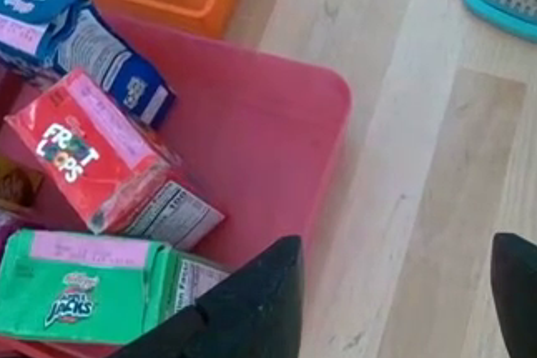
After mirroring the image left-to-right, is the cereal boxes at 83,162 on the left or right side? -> Right.
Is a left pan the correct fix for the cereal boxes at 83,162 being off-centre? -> Yes.
